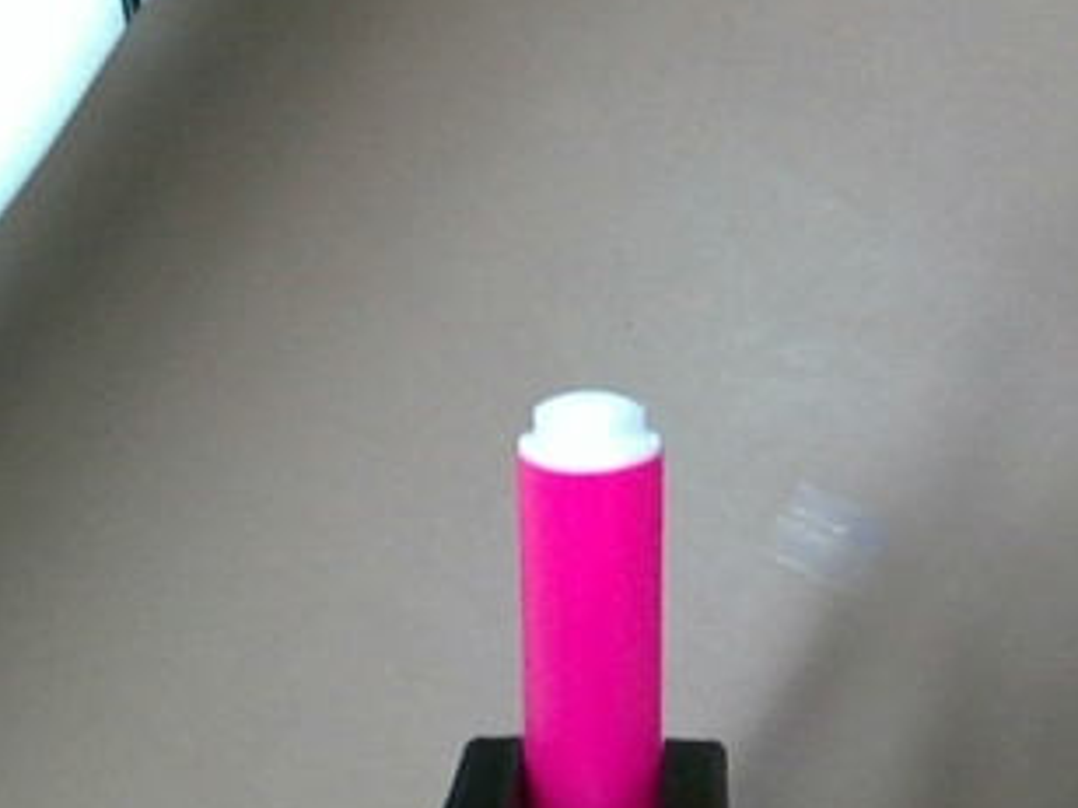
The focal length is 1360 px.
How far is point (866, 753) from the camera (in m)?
0.382
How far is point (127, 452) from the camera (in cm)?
42.3
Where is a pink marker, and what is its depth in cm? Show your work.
Location: (589, 459)
Edges: (526, 762), (659, 762)
Size in the image = 659 - 526 = 133 px
Physical size ≈ 1.4 cm
Depth = focal length * physical size / size in the image = 1360 * 1.4 / 133 = 14.3 cm
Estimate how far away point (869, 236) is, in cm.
40.5
